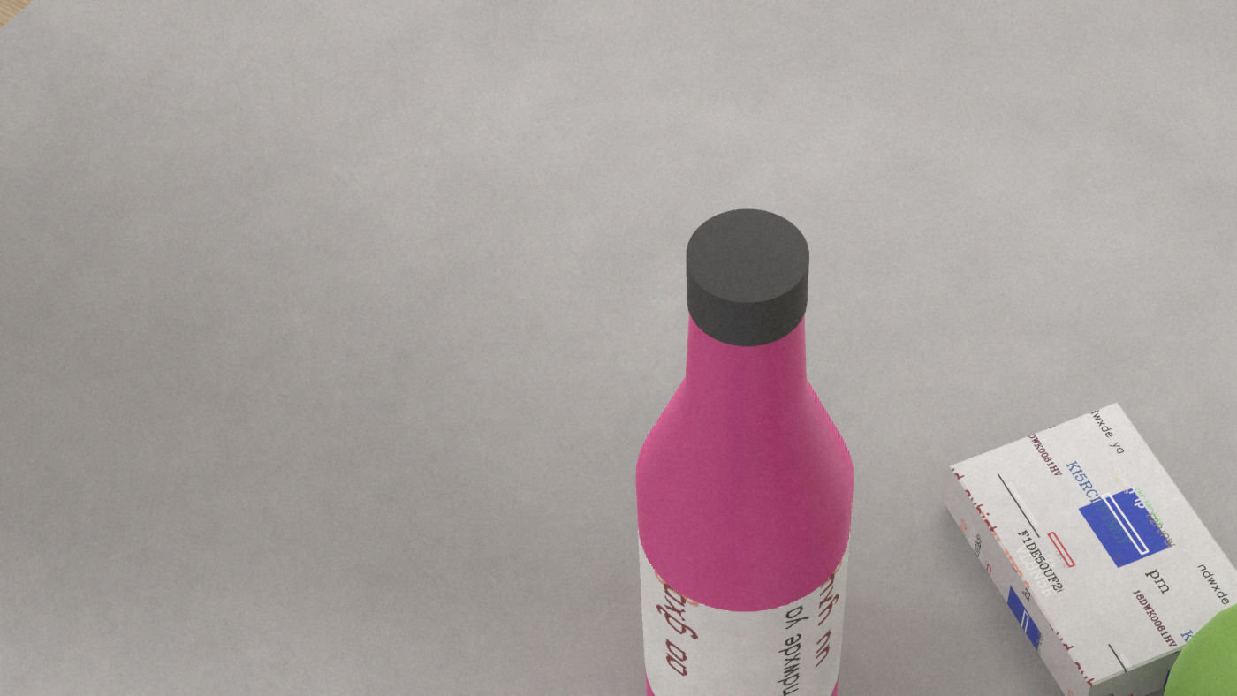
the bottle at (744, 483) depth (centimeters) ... 59.7
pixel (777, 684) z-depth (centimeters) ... 66.3
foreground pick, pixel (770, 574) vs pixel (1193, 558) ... pixel (770, 574)
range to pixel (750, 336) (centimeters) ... 55.7
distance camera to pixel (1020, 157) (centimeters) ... 88.5
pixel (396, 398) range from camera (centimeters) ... 82.3
